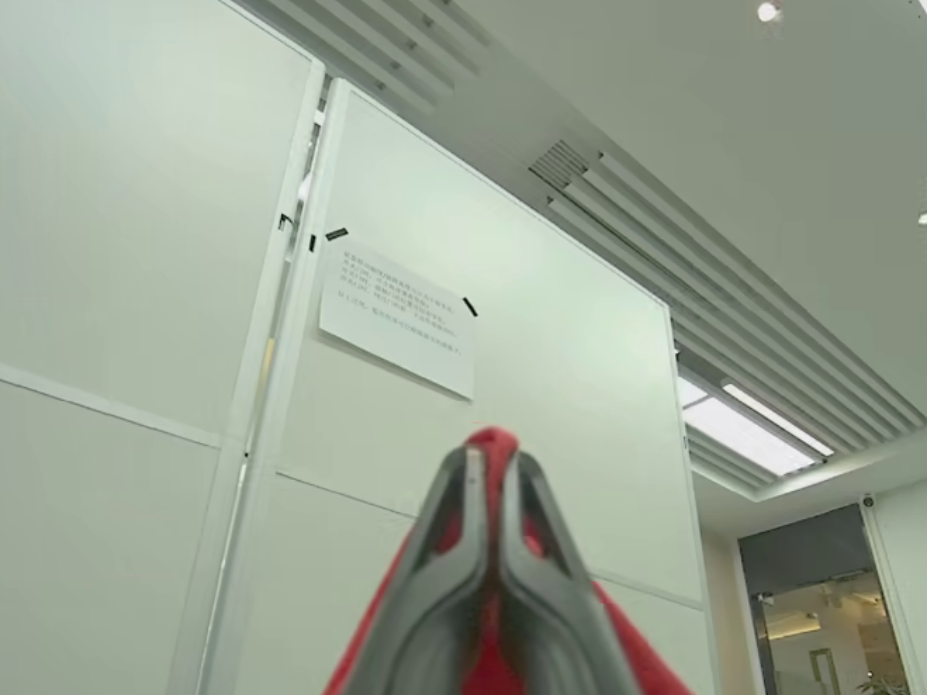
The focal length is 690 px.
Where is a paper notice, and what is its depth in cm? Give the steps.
Pixel: (397, 320)
Opposite edges: (324, 276), (473, 351)
Size in pixels = √((473 − 324)² + (351 − 276)²) = 167 px
Real size ≈ 29.2 cm
Depth = focal length × real size / size in pixels = 690 × 29.2 / 167 = 120.6 cm
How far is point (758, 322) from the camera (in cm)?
274.9
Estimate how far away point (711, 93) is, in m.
1.972
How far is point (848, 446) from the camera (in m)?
3.393
